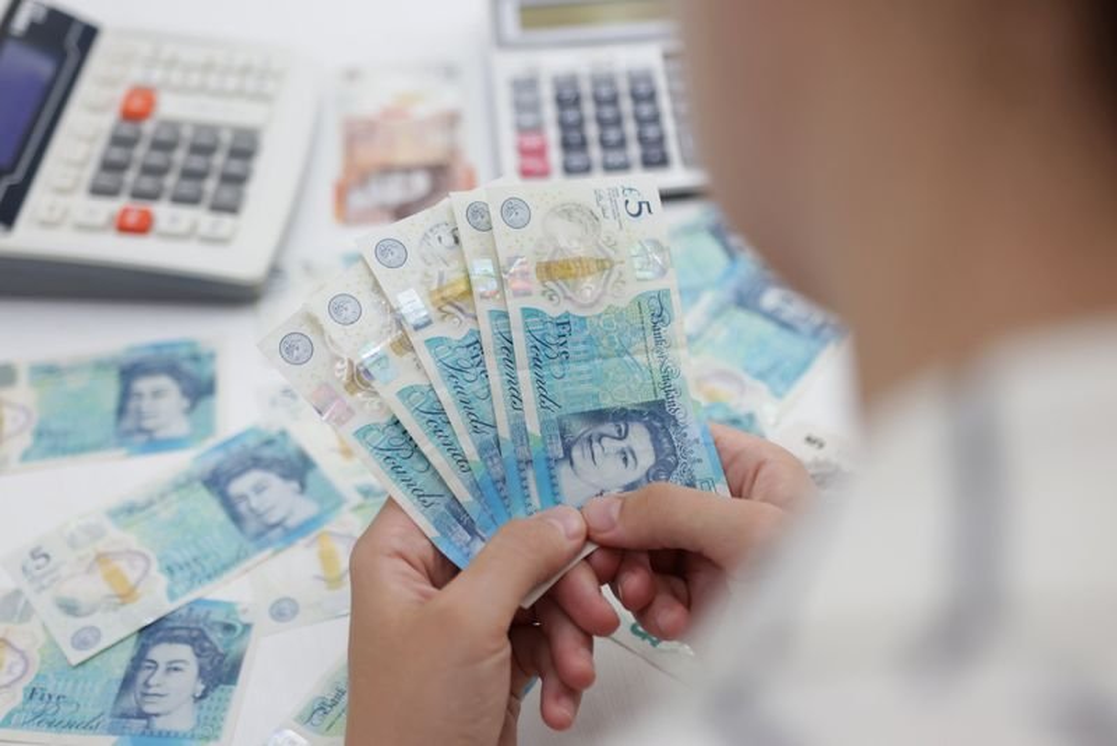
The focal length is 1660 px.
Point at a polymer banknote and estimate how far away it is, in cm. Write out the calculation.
Pixel: (599, 340)
Endpoints: (563, 183), (633, 488)
Apparent size = sqrt((633 - 563)**2 + (488 - 183)**2) = 313 px
Actual size ~ 11.1 cm
Distance from the camera = focal length * actual size / apparent size = 1660 * 11.1 / 313 = 58.9 cm
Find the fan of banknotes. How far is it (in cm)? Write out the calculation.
Pixel: (508, 355)
Endpoints: (282, 372), (684, 342)
Apparent size = sqrt((684 - 282)**2 + (372 - 342)**2) = 403 px
Actual size ~ 14.2 cm
Distance from the camera = focal length * actual size / apparent size = 1660 * 14.2 / 403 = 58.5 cm
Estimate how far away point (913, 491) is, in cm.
40.8
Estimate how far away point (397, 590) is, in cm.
53.7
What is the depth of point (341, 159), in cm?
75.1
